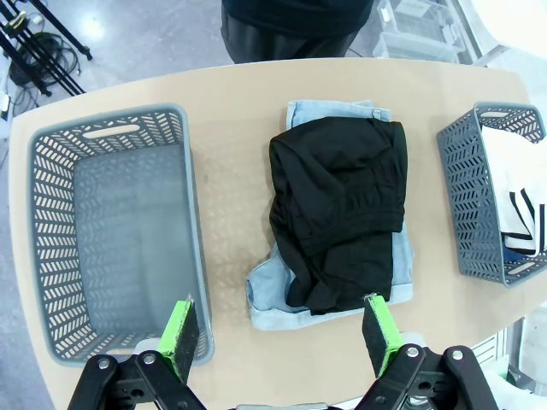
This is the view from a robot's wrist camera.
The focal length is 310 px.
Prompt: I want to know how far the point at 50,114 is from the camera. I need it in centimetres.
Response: It's about 43.4cm away.

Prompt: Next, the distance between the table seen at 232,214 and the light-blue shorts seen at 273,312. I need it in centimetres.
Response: roughly 15.5cm

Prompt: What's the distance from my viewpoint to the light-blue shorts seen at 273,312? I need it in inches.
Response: 15.9in, roughly.

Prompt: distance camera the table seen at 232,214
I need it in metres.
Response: I'd say 0.458m.

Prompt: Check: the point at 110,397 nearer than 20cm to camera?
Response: yes

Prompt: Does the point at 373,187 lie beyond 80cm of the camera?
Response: no

